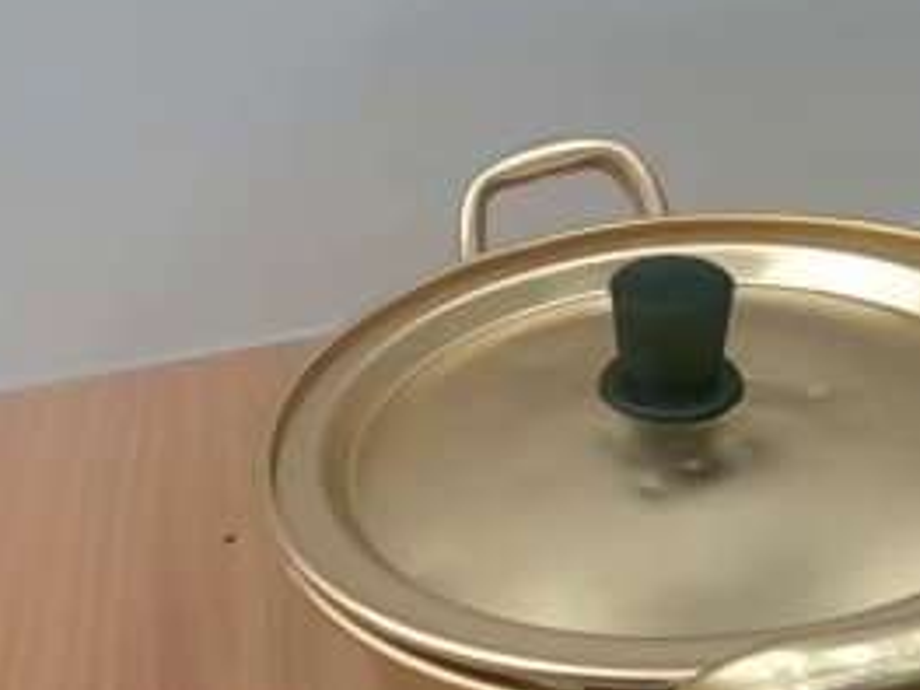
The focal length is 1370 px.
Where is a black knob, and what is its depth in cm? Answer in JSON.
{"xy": [673, 373], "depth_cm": 26.1}
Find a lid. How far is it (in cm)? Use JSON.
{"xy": [617, 457], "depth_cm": 25.8}
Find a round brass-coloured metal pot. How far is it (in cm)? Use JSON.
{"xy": [711, 607], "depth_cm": 22.4}
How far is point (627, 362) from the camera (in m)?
0.268
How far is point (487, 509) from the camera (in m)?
0.259
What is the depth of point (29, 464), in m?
0.453
